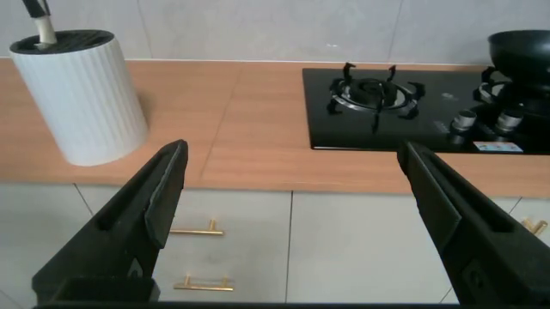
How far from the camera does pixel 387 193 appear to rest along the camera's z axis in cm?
46.2

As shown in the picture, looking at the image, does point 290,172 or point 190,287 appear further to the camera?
point 190,287

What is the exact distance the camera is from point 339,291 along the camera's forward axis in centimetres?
73.6

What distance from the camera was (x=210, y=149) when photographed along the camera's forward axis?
54.4cm

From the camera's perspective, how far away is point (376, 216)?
52.2 cm

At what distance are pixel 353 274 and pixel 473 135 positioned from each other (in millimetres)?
409

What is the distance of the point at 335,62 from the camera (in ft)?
3.084

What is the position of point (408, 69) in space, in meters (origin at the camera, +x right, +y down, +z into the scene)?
(0.439, -0.283, 0.898)

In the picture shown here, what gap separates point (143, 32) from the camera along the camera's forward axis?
913 mm

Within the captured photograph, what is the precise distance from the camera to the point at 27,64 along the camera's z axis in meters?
0.392

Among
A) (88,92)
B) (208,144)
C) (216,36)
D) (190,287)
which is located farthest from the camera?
(216,36)

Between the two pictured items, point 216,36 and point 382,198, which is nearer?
point 382,198

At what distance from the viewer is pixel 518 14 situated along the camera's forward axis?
0.838 m

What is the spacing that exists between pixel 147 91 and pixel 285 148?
446 mm

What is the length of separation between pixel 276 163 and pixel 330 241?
212 mm

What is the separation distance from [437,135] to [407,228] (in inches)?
8.05

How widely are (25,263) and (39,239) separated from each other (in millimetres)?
159

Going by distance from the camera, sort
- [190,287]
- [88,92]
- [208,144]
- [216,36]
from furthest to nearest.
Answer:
[216,36] > [190,287] > [208,144] > [88,92]

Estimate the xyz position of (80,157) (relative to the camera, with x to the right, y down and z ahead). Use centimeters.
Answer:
(-34.1, 0.2, 49.3)

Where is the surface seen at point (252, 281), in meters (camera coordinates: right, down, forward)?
(-0.052, 0.317, 0.710)

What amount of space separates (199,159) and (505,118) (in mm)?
645

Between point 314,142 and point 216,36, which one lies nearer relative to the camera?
point 314,142

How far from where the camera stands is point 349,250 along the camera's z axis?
602 millimetres
